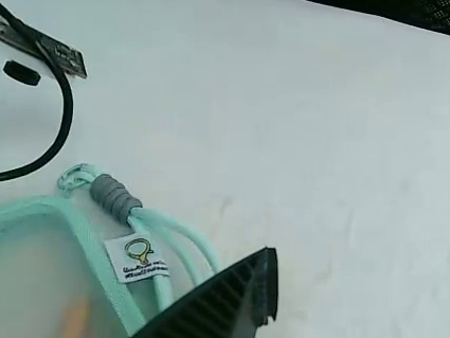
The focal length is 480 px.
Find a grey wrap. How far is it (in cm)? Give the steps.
Pixel: (108, 191)
Opposite edges: (104, 209), (123, 186)
Size in the image = √((123 − 104)² + (209 − 186)²) = 30 px
Actual size ≈ 1.7 cm
Distance from the camera = focal length × actual size ÷ size in the image = 480 × 1.7 ÷ 30 = 27.2 cm
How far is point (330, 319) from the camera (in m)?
0.250
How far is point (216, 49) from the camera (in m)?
0.391
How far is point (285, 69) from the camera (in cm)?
37.8
